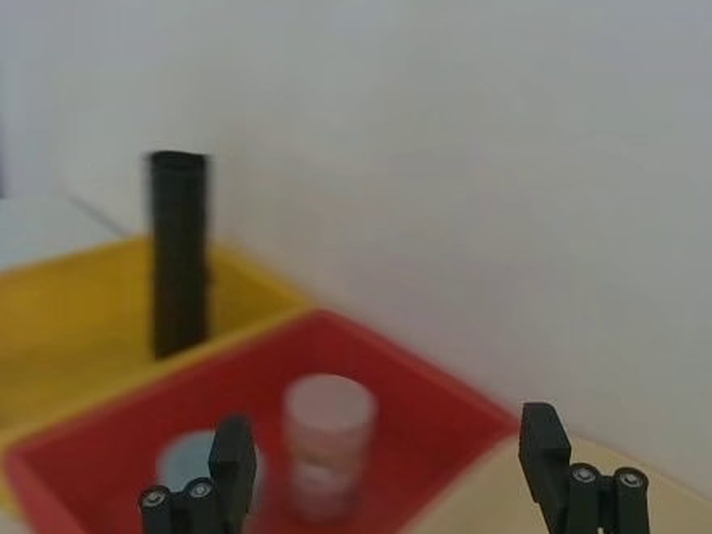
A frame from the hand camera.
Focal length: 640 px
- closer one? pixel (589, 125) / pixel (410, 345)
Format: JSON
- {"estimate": "pixel (589, 125)"}
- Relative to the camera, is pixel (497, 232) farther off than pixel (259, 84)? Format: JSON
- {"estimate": false}
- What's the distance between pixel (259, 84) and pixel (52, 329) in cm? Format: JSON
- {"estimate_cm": 25.1}
